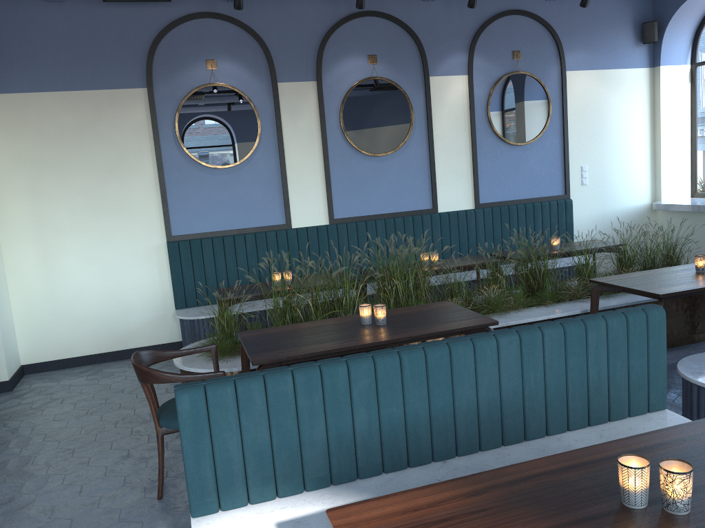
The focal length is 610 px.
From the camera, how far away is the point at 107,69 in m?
5.89

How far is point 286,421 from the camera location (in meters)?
2.34

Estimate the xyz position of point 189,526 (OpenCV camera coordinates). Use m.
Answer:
(-0.82, 1.32, 3.06)

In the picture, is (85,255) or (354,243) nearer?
(85,255)

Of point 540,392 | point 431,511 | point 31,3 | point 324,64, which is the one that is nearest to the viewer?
point 431,511

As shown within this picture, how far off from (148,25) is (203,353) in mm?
3479

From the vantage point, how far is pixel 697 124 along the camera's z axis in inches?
305

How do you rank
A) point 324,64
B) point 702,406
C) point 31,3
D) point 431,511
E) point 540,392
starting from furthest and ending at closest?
point 324,64, point 31,3, point 702,406, point 540,392, point 431,511

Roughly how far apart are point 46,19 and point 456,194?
14.9ft

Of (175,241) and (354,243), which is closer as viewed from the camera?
(175,241)

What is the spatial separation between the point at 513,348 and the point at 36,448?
338 cm

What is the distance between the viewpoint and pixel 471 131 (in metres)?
7.05

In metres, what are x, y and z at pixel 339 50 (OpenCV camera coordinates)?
(-0.14, -2.28, 6.51)

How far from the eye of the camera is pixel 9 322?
227 inches

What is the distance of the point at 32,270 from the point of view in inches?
232

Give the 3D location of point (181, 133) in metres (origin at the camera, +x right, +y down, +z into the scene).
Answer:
(-1.72, -1.31, 6.14)

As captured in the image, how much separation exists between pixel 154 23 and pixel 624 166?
18.9 feet

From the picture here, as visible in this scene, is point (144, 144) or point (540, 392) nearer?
point (540, 392)

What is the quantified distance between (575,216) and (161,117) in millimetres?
5008

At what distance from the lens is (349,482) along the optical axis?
245 cm

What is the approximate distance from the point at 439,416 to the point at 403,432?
0.54 ft

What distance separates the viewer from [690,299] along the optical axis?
16.8 feet

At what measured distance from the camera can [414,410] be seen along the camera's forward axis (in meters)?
2.50
